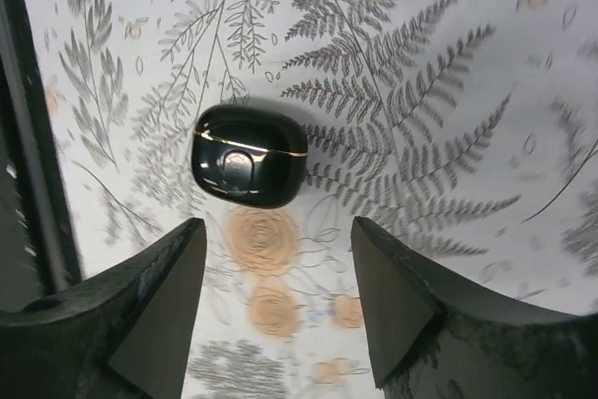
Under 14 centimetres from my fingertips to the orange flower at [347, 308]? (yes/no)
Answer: yes
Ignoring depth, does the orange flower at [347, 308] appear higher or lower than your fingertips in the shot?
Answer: lower
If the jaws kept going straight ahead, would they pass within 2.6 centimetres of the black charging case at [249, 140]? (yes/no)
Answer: yes
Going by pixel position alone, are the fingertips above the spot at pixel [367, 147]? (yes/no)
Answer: no
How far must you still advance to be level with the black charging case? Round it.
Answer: about 5 centimetres
